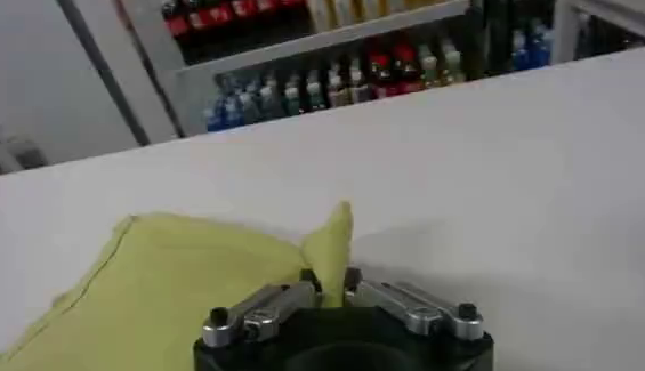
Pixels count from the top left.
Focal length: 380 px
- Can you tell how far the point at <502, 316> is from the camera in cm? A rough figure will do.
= 20
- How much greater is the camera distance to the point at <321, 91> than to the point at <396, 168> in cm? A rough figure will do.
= 89
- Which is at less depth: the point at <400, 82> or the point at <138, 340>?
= point at <138, 340>
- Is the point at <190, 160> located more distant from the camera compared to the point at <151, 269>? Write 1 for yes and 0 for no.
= 1
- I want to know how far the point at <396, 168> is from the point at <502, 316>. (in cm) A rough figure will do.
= 16
